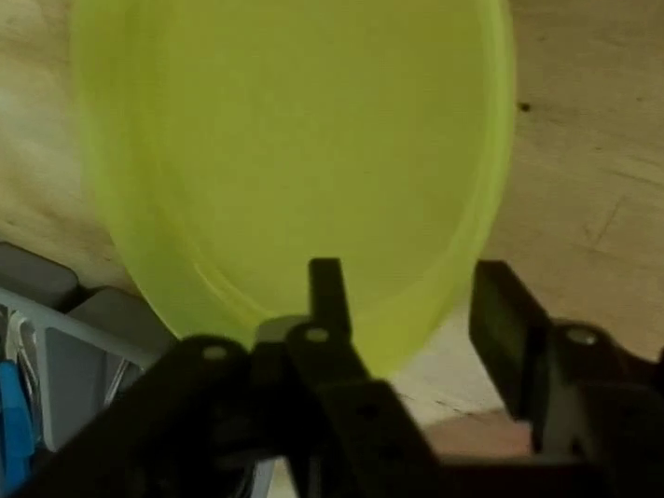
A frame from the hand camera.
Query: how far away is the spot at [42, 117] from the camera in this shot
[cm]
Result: 29.8
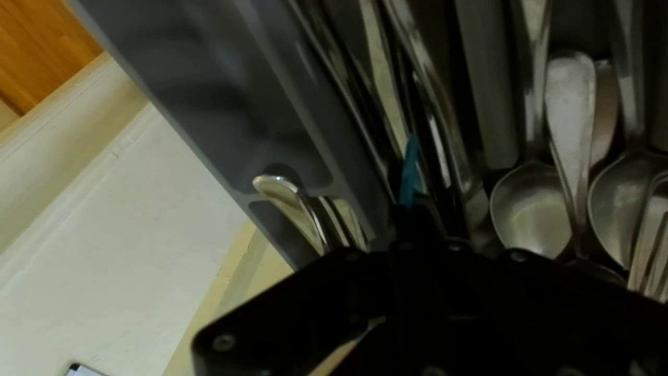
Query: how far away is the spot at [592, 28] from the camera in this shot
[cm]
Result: 13.4
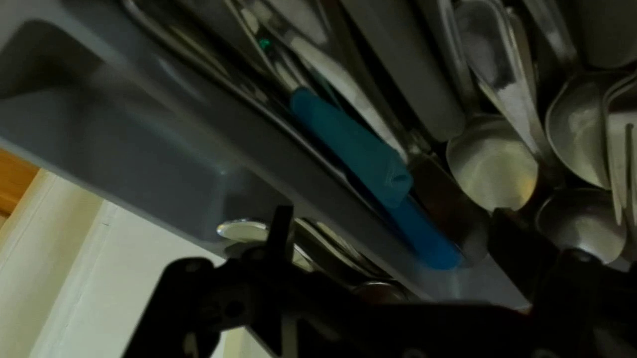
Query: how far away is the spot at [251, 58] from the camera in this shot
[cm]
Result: 12.9
